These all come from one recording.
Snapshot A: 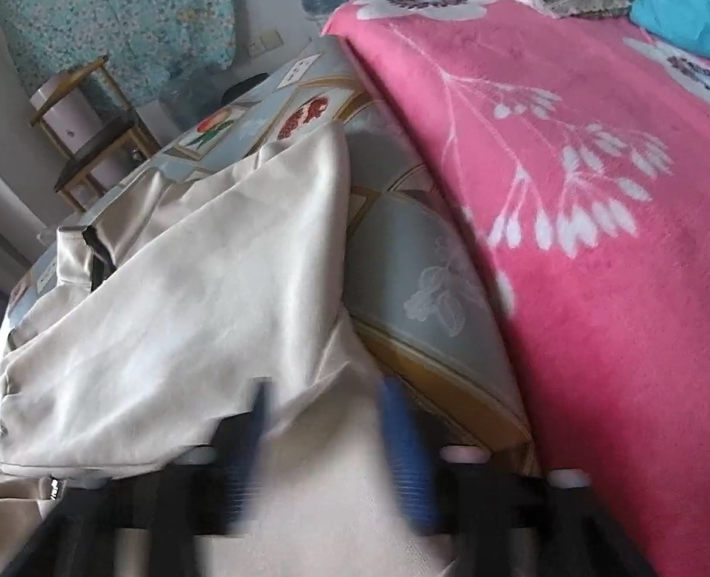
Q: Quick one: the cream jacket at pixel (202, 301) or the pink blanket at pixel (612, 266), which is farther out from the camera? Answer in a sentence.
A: Of the two, the pink blanket at pixel (612, 266) and the cream jacket at pixel (202, 301), the farther is the cream jacket.
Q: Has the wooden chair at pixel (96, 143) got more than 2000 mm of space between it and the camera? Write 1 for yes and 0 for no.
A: 0
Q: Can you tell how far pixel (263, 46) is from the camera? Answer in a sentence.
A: Looking through the camera, pixel (263, 46) is about 1434 mm away.
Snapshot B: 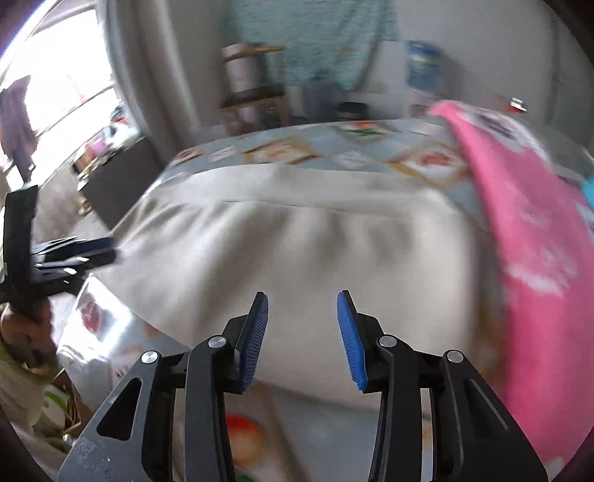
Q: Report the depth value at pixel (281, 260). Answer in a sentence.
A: Judging by eye, pixel (281, 260) is 220 mm from the camera.
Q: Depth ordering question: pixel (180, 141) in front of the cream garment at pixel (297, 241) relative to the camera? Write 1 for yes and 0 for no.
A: 0
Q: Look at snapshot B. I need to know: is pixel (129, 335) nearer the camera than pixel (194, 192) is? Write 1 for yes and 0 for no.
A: 1
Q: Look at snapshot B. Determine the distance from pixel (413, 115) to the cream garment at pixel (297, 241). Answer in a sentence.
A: The distance separating pixel (413, 115) and the cream garment at pixel (297, 241) is roughly 1626 mm.
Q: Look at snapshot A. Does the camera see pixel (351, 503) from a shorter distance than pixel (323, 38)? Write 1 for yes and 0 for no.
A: 1
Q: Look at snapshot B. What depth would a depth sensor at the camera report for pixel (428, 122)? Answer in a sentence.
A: Pixel (428, 122) lies at roughly 417 mm from the camera.
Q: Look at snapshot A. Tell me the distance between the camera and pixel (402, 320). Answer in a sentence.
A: Pixel (402, 320) sits 162 mm from the camera.
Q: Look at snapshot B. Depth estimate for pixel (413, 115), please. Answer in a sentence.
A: The distance from the camera to pixel (413, 115) is 1315 mm.
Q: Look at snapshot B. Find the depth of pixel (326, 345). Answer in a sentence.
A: Pixel (326, 345) sits 165 mm from the camera.
